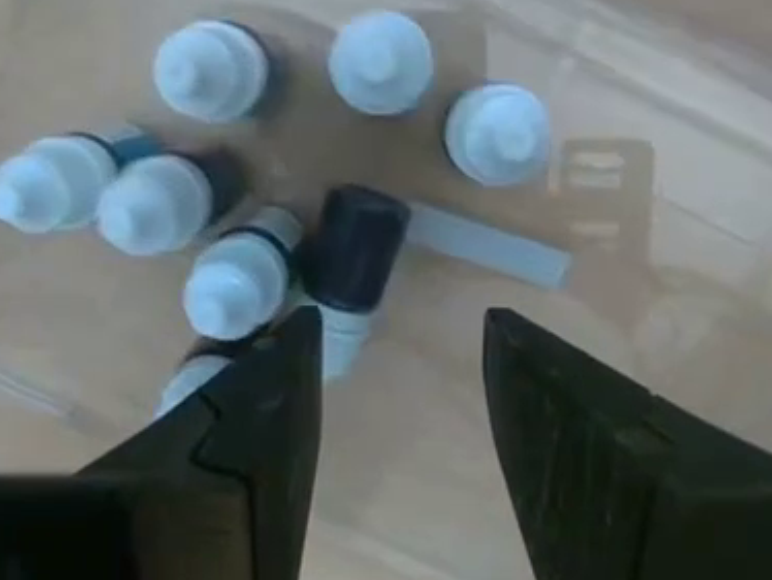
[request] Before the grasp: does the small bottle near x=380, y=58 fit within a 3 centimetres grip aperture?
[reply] yep
